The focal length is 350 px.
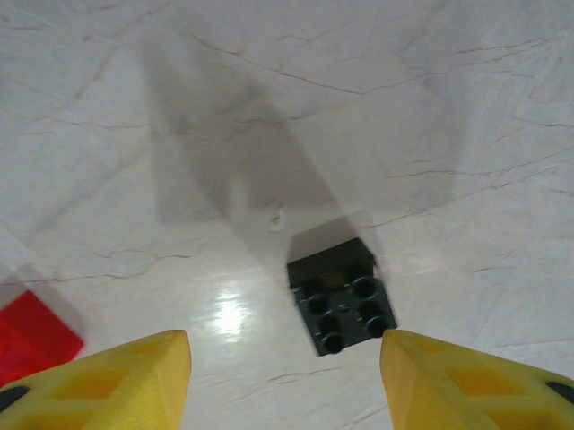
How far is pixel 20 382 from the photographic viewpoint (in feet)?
0.21

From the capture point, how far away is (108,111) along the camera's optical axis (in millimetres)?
121

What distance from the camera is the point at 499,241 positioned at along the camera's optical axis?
0.14 meters

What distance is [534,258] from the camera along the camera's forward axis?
14.4cm

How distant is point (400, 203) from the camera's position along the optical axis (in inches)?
5.31

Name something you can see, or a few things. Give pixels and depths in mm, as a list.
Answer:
- black lego (342, 307): 122 mm

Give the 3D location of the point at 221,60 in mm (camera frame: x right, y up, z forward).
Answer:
(-21, 53, 119)

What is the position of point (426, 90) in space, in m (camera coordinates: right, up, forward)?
(0.051, 0.045, 0.124)

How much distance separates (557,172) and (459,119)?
0.151 ft

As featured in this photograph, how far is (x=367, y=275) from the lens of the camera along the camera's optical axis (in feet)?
0.39

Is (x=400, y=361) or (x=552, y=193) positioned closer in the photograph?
(x=400, y=361)

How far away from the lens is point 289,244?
0.14 metres

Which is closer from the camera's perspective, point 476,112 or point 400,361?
point 400,361

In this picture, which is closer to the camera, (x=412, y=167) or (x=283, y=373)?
(x=412, y=167)

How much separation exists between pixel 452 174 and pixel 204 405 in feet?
0.47

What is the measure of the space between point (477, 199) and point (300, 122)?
7.5 cm

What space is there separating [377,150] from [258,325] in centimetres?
8.4

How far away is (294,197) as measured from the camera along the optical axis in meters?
0.13
